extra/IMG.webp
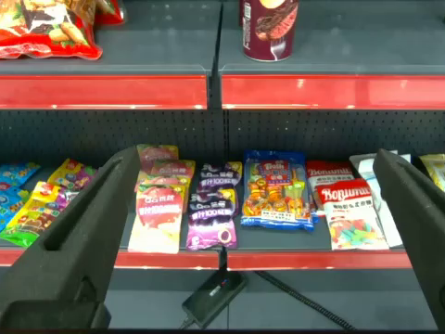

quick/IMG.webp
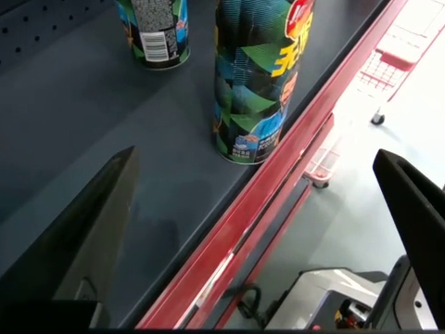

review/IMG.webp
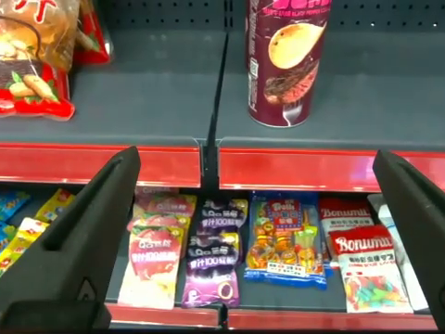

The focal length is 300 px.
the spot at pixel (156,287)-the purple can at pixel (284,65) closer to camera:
the purple can at pixel (284,65)
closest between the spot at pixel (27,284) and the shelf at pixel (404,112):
the spot at pixel (27,284)
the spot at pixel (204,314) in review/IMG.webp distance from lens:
22.5 inches
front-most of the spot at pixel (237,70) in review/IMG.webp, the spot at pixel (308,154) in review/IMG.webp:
the spot at pixel (308,154) in review/IMG.webp
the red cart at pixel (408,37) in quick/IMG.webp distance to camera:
29.3 inches
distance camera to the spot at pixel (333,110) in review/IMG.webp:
12.6 inches
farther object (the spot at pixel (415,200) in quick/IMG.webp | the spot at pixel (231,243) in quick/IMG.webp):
the spot at pixel (231,243) in quick/IMG.webp
